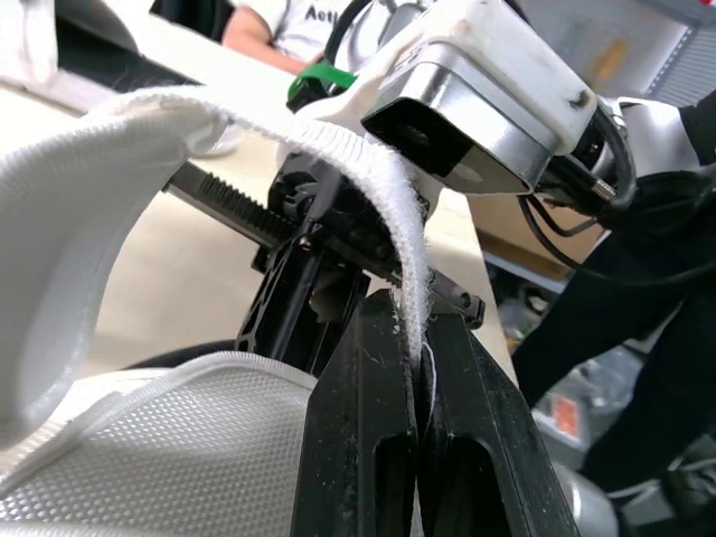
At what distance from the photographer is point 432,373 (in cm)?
6.6

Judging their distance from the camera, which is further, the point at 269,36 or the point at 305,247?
the point at 269,36

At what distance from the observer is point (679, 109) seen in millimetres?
259

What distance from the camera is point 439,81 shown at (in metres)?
0.093

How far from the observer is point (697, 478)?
17.03 inches

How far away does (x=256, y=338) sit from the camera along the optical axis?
0.391 ft

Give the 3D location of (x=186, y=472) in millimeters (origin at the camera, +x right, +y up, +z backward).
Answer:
(-32, -38, -81)

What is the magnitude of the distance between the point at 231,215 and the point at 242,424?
70 millimetres

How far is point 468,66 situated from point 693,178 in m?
0.219

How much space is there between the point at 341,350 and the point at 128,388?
49mm

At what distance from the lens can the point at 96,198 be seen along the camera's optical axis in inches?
3.06

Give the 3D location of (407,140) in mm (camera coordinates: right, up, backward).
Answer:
(13, 35, -118)

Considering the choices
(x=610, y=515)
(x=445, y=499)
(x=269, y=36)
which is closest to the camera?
(x=445, y=499)

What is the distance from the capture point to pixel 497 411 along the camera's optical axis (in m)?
0.062

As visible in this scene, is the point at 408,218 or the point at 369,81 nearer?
the point at 408,218

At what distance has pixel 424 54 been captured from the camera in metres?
0.096

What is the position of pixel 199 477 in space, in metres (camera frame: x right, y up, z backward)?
(-0.030, -0.039, -0.082)

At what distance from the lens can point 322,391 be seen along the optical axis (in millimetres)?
65

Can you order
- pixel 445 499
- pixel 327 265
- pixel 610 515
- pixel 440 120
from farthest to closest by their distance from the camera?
1. pixel 610 515
2. pixel 327 265
3. pixel 440 120
4. pixel 445 499

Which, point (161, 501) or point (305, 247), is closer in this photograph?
point (161, 501)

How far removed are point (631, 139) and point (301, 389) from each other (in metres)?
0.258
